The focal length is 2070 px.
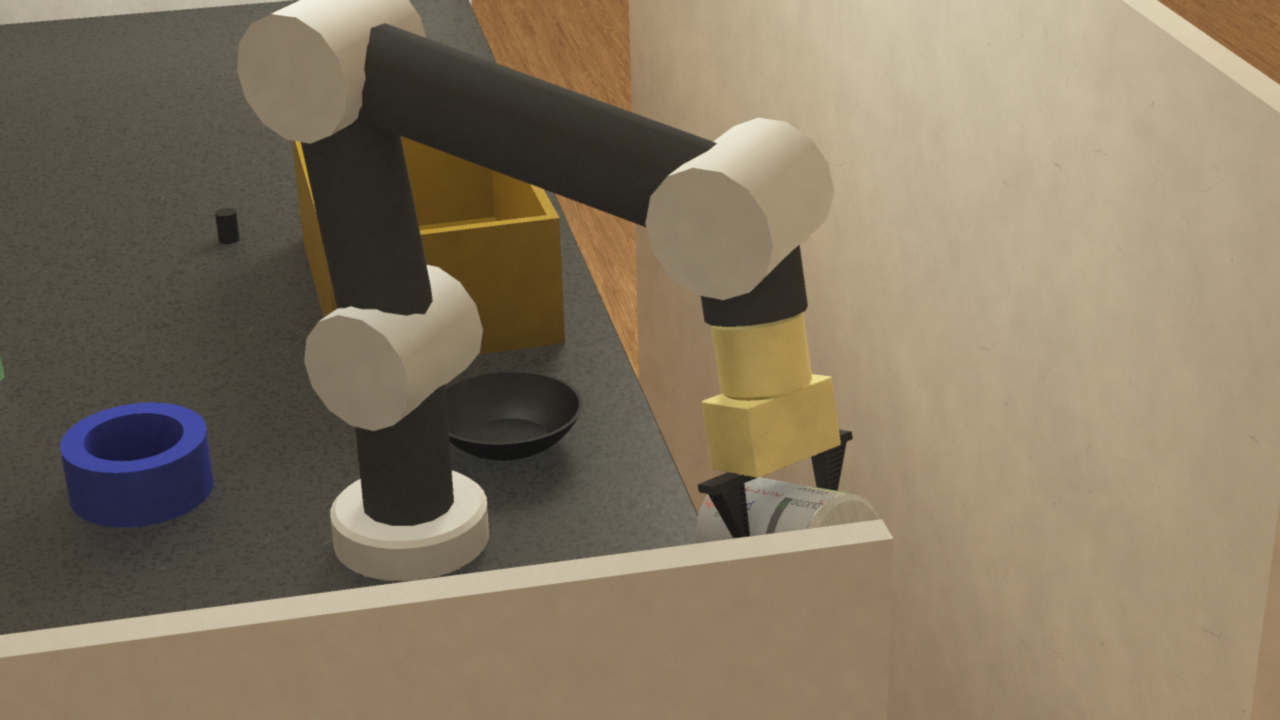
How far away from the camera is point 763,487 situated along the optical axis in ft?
4.470

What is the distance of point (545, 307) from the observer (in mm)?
1805

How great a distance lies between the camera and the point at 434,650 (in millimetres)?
1063

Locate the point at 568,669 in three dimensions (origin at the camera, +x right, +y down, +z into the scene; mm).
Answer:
(-38, 163, 1086)

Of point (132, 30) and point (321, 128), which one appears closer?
point (321, 128)

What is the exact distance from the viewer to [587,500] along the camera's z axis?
158.5cm

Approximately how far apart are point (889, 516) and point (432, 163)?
0.566 metres

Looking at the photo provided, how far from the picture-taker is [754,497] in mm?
1355

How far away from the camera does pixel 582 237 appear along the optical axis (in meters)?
4.085

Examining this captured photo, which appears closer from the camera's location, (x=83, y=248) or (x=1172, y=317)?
(x=1172, y=317)

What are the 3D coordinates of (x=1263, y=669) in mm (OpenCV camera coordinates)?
(357, 177, 1184)

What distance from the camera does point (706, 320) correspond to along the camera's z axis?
4.349 ft

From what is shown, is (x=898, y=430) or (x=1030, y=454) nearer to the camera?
(x=1030, y=454)

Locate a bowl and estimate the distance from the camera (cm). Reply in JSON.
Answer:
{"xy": [510, 413], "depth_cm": 169.8}

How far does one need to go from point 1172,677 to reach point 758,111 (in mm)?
1035

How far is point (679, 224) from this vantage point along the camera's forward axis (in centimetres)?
128.6

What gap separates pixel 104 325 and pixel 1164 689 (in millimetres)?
1025

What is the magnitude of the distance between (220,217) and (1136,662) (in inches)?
41.34
